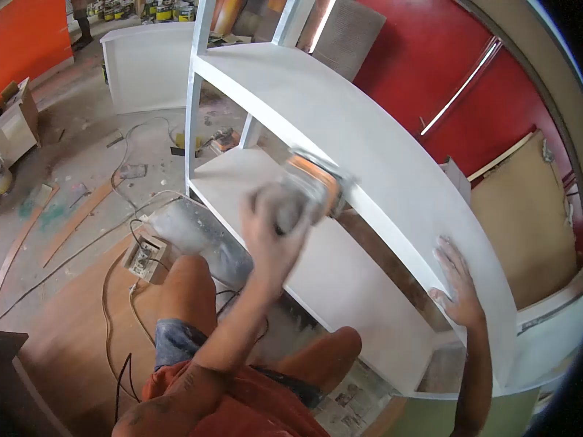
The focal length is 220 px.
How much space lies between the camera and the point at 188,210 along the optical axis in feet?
2.764

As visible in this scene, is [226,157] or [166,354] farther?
[226,157]

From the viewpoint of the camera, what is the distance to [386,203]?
0.340 m

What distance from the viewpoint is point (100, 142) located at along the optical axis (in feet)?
2.834

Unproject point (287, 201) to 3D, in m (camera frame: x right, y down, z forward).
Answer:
(-0.004, -0.021, 0.278)

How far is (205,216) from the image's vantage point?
84.8 centimetres

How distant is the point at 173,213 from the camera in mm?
815

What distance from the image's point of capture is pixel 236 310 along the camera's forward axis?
329 mm

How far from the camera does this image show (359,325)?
850 millimetres

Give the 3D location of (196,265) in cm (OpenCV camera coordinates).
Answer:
(-26.7, 13.5, 58.3)

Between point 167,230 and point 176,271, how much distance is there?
0.303m

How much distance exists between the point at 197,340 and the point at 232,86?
1.832 ft

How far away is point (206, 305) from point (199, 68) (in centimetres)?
58.0

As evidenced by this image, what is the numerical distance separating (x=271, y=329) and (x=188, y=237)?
48.1 centimetres

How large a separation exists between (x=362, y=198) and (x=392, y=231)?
0.076 metres

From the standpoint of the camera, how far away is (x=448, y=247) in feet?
1.106

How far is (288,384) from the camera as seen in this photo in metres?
0.462

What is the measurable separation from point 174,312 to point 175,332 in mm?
66

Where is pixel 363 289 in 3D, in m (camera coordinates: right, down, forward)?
(0.307, 0.300, 0.878)
